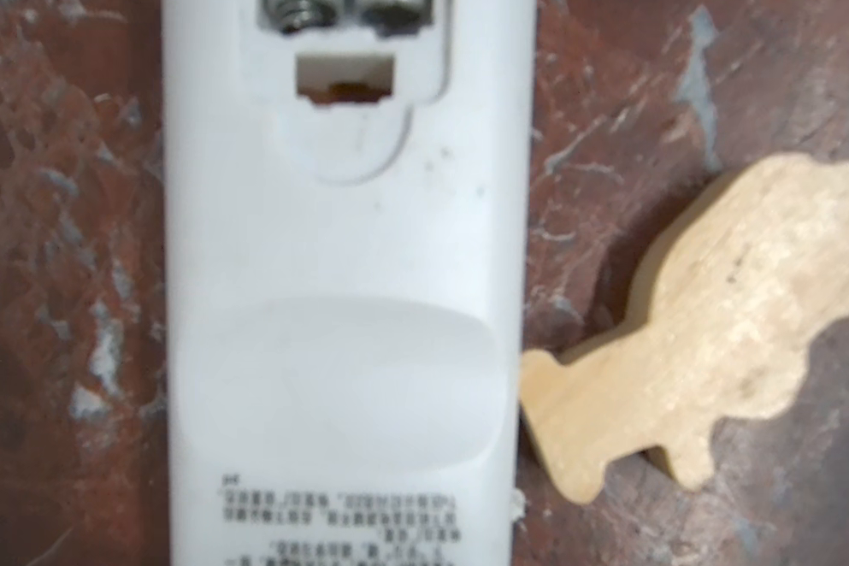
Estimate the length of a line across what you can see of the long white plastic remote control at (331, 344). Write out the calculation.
Actual size ≈ 4.5 cm
Edge pixels: (168, 344), (519, 344)
Size in the image = 519 - 168 = 351 px
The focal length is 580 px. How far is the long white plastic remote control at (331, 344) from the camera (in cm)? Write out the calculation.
Depth = focal length * actual size / size in the image = 580 * 4.5 / 351 = 7.4 cm
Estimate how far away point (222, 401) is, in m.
0.074
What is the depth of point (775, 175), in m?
0.077
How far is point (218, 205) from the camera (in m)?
0.072
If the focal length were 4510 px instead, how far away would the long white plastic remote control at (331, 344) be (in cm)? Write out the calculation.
Depth = focal length * actual size / size in the image = 4510 * 4.5 / 351 = 57.8 cm
